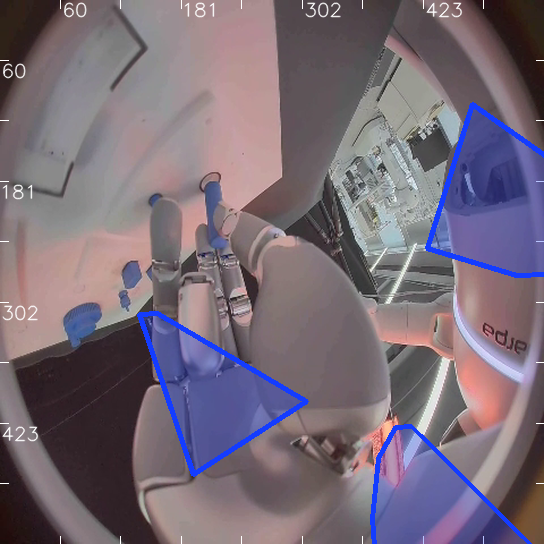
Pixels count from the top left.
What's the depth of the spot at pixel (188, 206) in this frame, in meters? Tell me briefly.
Estimated at 0.140 m.

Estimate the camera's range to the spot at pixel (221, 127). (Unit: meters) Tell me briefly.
It's roughly 0.092 m from the lens.

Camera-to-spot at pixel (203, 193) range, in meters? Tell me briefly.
Its depth is about 0.139 m.

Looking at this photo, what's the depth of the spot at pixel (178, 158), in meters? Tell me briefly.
The spot at pixel (178, 158) sits about 0.088 m away.

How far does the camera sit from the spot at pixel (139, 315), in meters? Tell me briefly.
Estimated at 0.307 m.

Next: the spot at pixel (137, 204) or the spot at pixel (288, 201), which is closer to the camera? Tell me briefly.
The closer one is the spot at pixel (137, 204).

